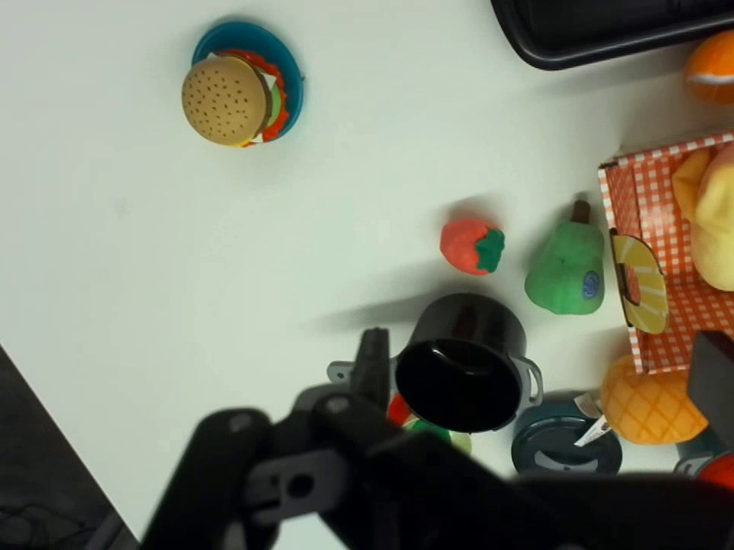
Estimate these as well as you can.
The burger at x=226, y=101 or the black pot at x=461, y=367, which one's closer? the burger
Which sits closer to the camera, the white table at x=128, y=228 or the green pear at x=568, y=267, in this frame? the green pear
Of the two, the banana at x=729, y=237 and the pineapple at x=652, y=405, which one is farther back? the pineapple
To pick up the strawberry at x=470, y=246, how wide is it across in cm? 5.5 centimetres
